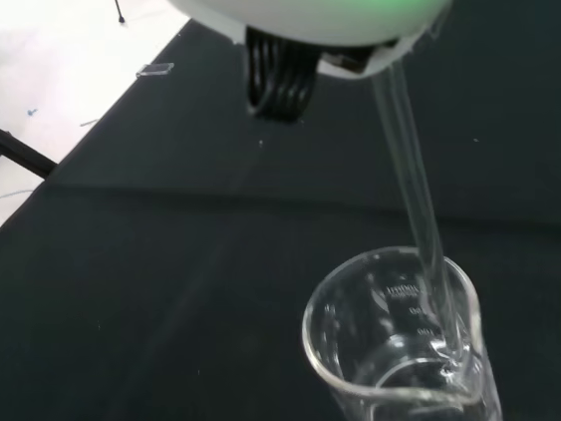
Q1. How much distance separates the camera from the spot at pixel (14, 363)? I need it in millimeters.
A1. ~432 millimeters.

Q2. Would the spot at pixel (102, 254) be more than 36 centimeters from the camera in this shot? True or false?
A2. True.

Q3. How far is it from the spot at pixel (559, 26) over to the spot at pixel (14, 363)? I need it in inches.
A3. ~19.1 inches.

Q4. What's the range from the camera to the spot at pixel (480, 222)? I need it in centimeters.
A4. ~37.6 centimeters.

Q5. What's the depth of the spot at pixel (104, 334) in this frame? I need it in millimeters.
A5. ~421 millimeters.

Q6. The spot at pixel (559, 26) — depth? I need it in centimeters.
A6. ~48.9 centimeters.

